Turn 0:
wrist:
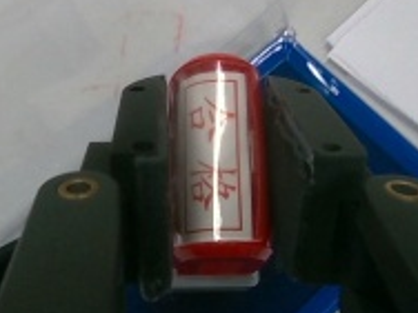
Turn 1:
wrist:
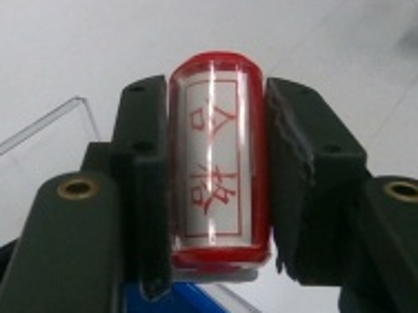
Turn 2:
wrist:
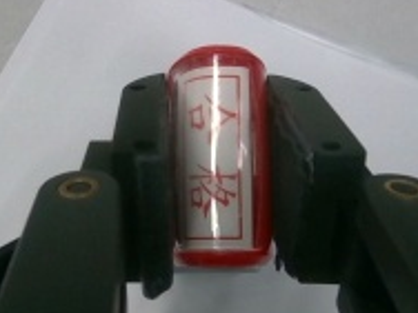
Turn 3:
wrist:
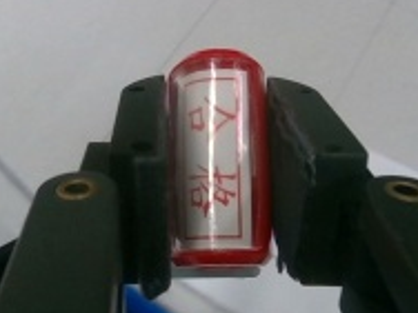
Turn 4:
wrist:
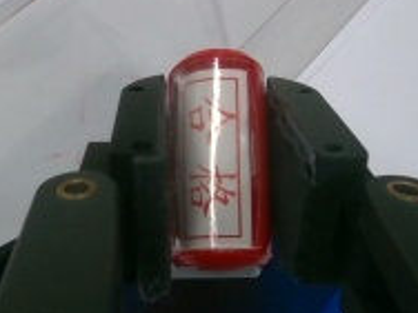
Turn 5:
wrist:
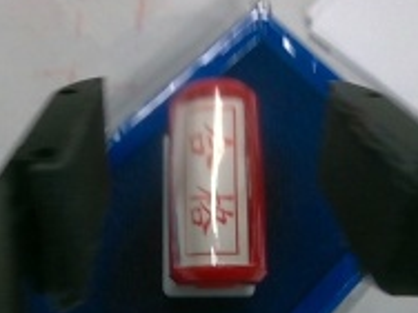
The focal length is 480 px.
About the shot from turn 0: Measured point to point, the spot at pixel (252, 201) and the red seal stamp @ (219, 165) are 0.010 m apart.
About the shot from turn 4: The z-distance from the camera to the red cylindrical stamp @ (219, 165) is 0.104 m.
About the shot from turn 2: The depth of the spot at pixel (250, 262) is 0.103 m.
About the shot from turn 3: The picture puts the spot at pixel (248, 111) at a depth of 0.107 m.
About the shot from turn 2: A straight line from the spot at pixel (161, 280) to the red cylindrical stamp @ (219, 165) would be 0.027 m long.
